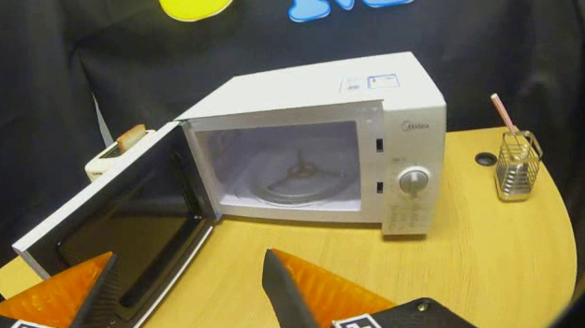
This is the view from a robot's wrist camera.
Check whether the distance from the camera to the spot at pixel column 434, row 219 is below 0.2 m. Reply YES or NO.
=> NO
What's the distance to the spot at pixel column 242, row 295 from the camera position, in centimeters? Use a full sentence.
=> From the viewpoint of this photo, the spot at pixel column 242, row 295 is 40.1 cm away.
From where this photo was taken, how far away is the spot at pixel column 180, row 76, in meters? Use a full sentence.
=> Measured from the camera, the spot at pixel column 180, row 76 is 0.879 m away.
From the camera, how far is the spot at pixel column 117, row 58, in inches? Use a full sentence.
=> The spot at pixel column 117, row 58 lies at roughly 34.8 in from the camera.
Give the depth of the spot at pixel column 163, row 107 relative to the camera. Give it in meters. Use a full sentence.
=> From where the picture was taken, the spot at pixel column 163, row 107 is about 0.959 m away.
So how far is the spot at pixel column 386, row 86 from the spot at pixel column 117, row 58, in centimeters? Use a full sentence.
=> The straight-line distance between the spot at pixel column 386, row 86 and the spot at pixel column 117, row 58 is 92.6 cm.
